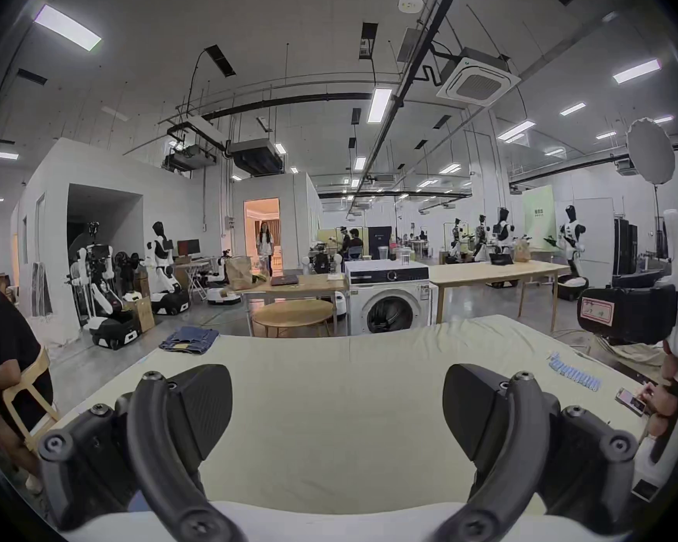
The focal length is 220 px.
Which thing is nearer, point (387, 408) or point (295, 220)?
point (387, 408)

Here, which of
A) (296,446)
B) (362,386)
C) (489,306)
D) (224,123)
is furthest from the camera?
(224,123)

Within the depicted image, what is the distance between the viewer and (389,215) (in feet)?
25.915

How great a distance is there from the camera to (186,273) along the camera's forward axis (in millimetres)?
3959

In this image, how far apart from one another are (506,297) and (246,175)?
287.56 inches

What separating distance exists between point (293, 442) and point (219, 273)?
3.784 m

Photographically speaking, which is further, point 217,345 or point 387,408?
point 217,345

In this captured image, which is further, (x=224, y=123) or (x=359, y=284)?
(x=224, y=123)

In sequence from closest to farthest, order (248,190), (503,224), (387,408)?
(387,408) < (503,224) < (248,190)

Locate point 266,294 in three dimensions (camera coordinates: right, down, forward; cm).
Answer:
(-54.7, 18.1, 159.6)

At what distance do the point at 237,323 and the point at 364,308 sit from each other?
2.048 meters

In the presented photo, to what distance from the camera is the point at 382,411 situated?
55.9 centimetres

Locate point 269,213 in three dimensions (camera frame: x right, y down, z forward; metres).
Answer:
(-2.134, -1.760, 6.380)

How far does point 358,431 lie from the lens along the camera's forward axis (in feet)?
1.600

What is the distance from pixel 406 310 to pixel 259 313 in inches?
50.52

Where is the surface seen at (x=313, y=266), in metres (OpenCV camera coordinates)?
(-0.339, -0.057, 2.958)

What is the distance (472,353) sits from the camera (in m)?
0.791

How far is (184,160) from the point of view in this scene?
421.5cm

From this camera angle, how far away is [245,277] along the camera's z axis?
5.195 feet

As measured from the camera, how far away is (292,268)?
21.197ft

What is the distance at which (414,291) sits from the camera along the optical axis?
1.524m

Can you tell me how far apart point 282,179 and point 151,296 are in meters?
4.787

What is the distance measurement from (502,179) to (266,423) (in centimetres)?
763.5
